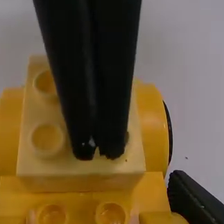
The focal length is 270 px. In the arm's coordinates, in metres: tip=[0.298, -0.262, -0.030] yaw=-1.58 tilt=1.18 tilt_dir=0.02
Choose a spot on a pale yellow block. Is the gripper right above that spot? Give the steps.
Pale yellow block: pixel (76, 182)
Where the gripper would land: (84, 188)
Offset right in the picture ≈ -0.001 m
Offset up in the picture ≈ -0.008 m, ignoring height (the point only appears above the landing spot because of the viewpoint)
Picture right, in the arm's axes = (cos(yaw), sin(yaw)) = (cos(-1.58), sin(-1.58)) = (-0.009, -1.000)
Picture up, in the arm's axes = (-sin(yaw), cos(yaw)) = (1.000, -0.009)
Move = offset right × picture right + offset up × picture up = -0.001 × (-0.009, -1.000) + (-0.008) × (1.000, -0.009) = (-0.008, 0.001) m
Goal = tip + move = (0.298, -0.262) + (-0.008, 0.001) = (0.290, -0.261) m
Length of the move = √((-0.008)² + 0.001²) = 0.008 m
Lined up (within 0.02 m)? 0.008 < 0.02, so yes
